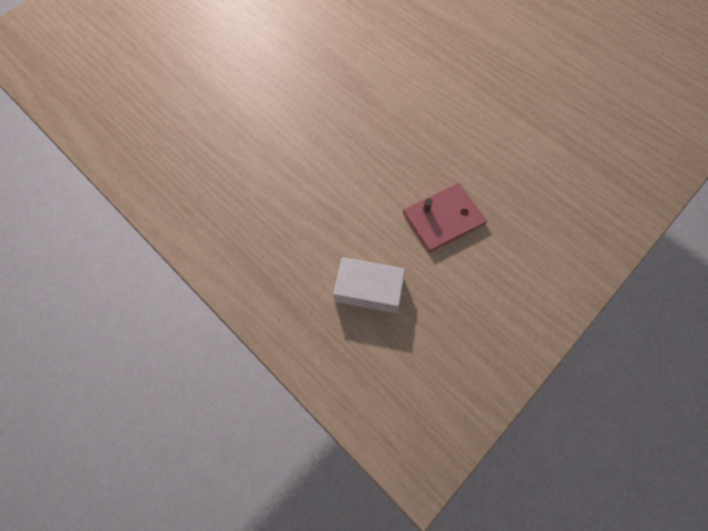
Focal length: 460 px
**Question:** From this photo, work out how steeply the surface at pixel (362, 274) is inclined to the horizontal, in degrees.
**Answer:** 0 degrees.

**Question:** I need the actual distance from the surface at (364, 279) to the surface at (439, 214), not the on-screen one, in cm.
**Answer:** 12.5 cm.

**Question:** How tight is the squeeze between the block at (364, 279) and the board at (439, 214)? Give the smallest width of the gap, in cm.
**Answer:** 4.2 cm.

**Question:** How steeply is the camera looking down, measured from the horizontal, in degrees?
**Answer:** 67 degrees.

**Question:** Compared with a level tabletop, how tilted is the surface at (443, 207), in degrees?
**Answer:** 0 degrees.

